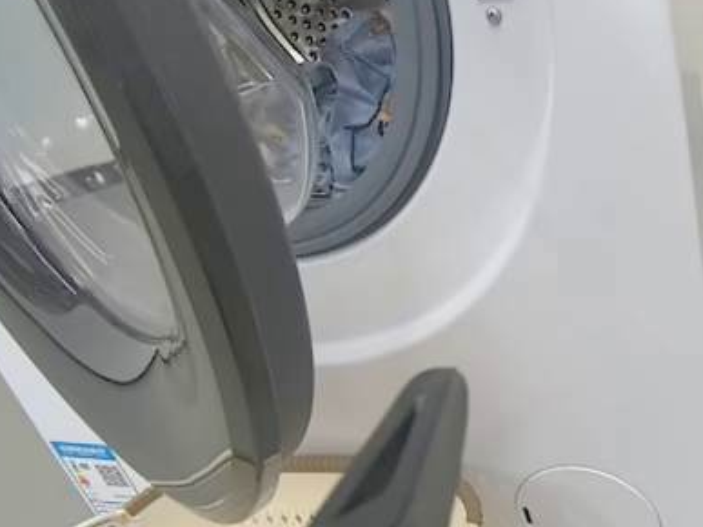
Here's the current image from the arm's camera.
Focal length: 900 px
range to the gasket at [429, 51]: 49.0 centimetres
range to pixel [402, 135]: 52.4 centimetres
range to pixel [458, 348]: 56.8 centimetres
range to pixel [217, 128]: 30.1 centimetres
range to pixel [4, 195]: 64.1 centimetres
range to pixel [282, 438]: 36.9 centimetres
